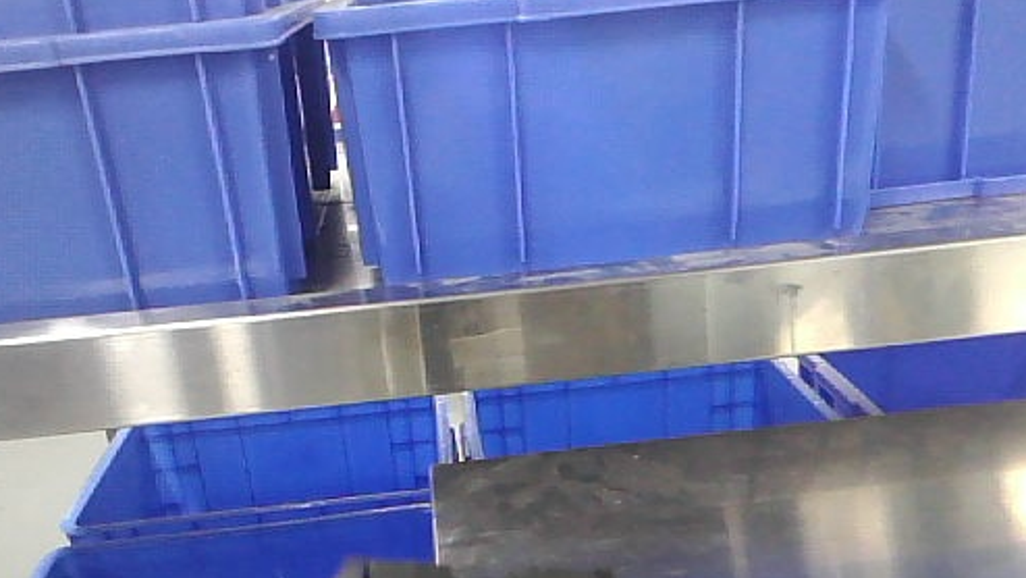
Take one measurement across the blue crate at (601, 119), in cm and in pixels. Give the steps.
Real size ≈ 32.6 cm
Endpoints: (345, 139), (878, 98)
Apparent size = √((878 − 345)² + (139 − 98)²) = 535 px
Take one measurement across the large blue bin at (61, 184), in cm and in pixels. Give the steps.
Real size ≈ 16.5 cm
Endpoints: (53, 35), (69, 314)
Apparent size = √((69 − 53)² + (314 − 35)²) = 279 px
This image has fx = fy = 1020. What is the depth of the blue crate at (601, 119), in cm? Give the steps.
Distance = focal length × real size ÷ apparent size = 1020 × 32.6 ÷ 535 = 62.2 cm
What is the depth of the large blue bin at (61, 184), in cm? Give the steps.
Distance = focal length × real size ÷ apparent size = 1020 × 16.5 ÷ 279 = 60.3 cm
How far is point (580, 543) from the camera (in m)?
0.532
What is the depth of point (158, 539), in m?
1.136
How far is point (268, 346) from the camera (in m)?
0.608
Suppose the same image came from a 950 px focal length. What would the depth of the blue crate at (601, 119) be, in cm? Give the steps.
Distance = focal length × real size ÷ apparent size = 950 × 32.6 ÷ 535 = 57.9 cm
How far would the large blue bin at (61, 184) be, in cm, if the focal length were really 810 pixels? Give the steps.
Distance = focal length × real size ÷ apparent size = 810 × 16.5 ÷ 279 = 47.9 cm
